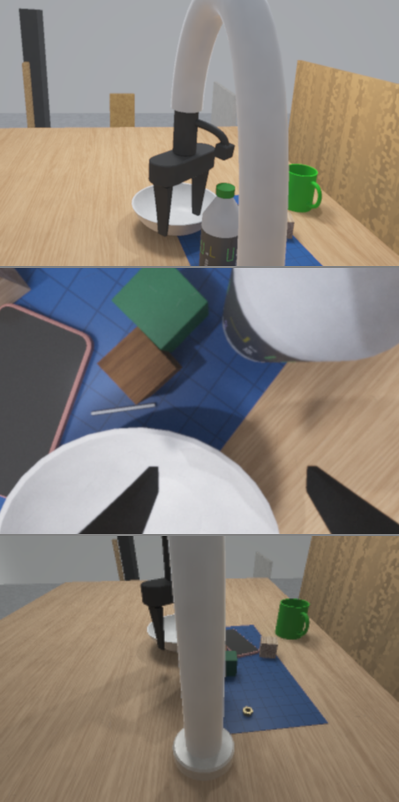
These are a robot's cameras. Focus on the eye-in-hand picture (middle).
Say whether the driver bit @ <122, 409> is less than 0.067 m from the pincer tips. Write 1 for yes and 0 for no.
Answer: 0
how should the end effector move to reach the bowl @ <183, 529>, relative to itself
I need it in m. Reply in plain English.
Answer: Go 0.039 m left, 0.067 m down and 0.043 m forward.
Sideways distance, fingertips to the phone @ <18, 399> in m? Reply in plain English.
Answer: My estimate is 0.157 m left.
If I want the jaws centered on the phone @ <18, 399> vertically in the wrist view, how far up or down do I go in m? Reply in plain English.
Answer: Shift 0.045 m up to line up.
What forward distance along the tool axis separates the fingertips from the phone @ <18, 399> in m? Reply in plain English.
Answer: 0.037 m along the approach axis.
